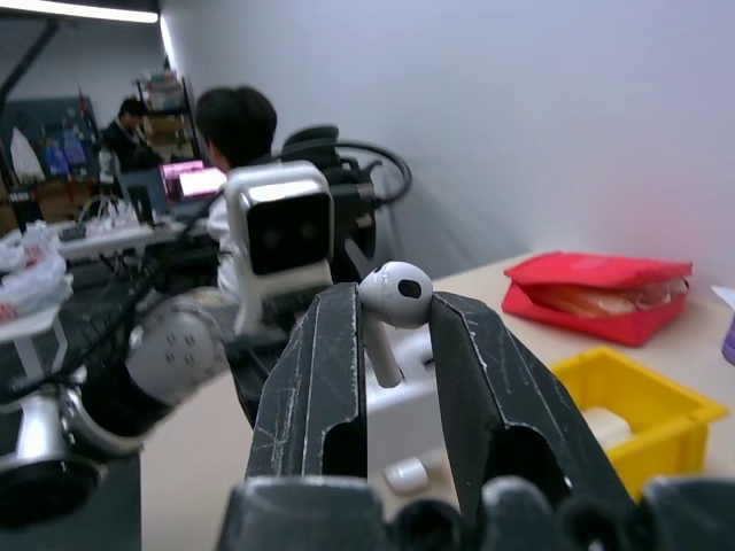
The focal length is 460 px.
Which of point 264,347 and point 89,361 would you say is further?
point 89,361

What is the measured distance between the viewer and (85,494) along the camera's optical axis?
307mm

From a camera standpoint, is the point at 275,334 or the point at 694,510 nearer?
the point at 694,510

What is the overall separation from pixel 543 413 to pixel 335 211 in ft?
0.56

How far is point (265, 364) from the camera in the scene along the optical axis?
18.2 cm

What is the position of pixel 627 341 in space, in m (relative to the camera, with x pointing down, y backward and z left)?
(0.088, -0.566, -0.333)

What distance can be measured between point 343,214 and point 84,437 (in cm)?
24.0

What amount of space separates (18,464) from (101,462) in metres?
0.05

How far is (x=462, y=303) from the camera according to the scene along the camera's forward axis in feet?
0.29

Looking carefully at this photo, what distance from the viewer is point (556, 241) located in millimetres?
885

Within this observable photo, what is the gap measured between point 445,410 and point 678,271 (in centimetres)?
66.1

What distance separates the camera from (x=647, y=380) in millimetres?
395

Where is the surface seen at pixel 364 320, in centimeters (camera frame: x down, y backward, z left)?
(1.1, -10.4, 0.0)

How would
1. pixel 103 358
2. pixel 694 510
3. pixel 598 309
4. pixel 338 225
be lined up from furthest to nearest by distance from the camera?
pixel 598 309
pixel 103 358
pixel 338 225
pixel 694 510

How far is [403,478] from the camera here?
1.255 feet

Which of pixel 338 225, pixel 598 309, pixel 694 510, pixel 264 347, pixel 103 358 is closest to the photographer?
pixel 694 510

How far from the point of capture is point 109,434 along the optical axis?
0.30 metres

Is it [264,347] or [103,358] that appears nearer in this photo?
[264,347]

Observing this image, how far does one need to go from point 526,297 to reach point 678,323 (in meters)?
0.20

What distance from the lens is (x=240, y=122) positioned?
1.10 metres

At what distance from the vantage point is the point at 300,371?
66 mm

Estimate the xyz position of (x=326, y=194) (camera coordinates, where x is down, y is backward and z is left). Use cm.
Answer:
(-3.6, -20.9, 1.7)

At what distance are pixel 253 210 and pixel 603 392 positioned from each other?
396 millimetres
